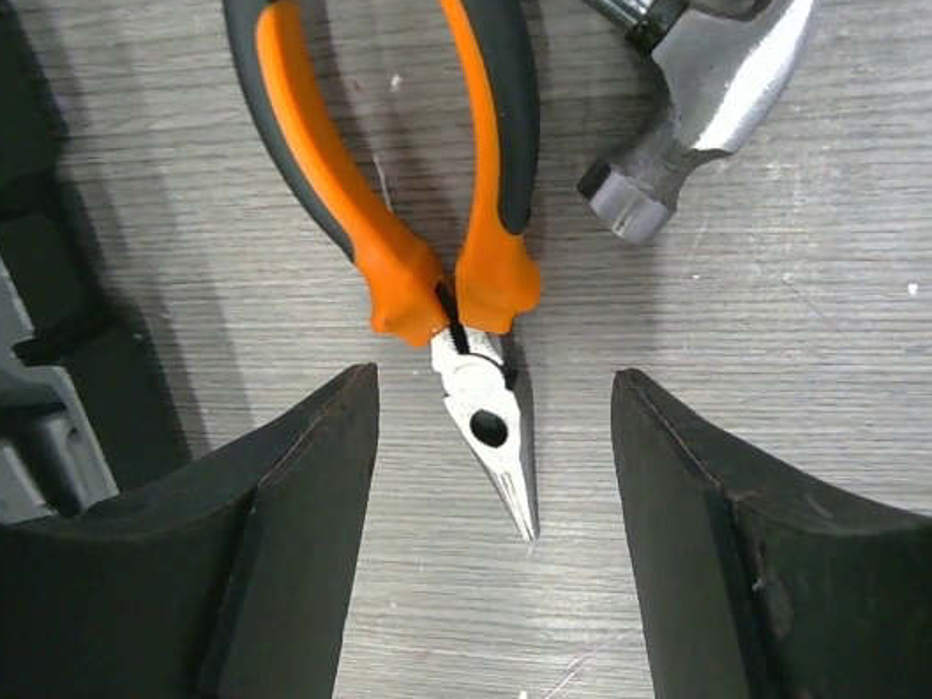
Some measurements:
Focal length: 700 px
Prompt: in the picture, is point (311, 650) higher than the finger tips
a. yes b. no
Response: b

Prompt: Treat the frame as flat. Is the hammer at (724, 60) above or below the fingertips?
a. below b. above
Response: b

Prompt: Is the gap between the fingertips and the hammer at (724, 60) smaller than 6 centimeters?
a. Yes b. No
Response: b

